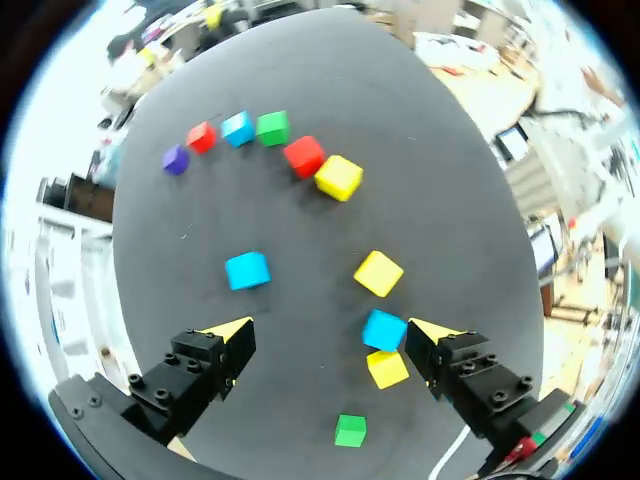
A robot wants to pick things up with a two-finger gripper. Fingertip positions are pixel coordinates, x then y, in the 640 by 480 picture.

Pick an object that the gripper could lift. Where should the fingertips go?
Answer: [[224, 142], [259, 124]]

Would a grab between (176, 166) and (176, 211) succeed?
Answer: No

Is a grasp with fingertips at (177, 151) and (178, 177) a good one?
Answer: Yes

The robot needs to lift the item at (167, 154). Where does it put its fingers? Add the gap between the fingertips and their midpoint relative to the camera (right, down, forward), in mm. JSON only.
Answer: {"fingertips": [[181, 181], [184, 142]], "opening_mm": 78, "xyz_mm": [-226, -129, 247]}

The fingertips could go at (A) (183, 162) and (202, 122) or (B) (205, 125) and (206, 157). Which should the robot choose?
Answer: B

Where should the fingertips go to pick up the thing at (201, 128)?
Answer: [[194, 166], [218, 118]]

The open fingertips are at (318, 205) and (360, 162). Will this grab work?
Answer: Yes

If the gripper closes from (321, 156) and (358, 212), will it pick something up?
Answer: No

